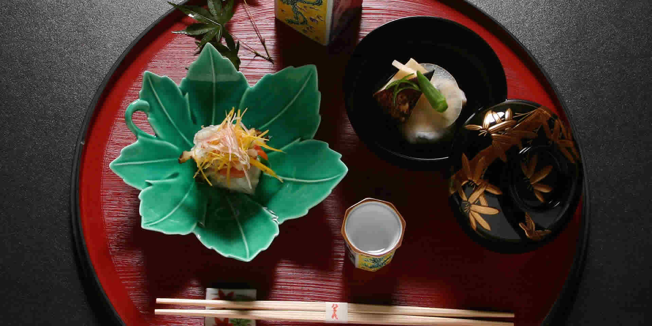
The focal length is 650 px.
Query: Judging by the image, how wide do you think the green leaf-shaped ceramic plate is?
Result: About 16.1 centimeters.
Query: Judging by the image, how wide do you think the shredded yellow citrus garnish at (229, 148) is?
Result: About 6.7 centimeters.
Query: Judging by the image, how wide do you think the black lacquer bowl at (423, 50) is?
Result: About 11.6 centimeters.
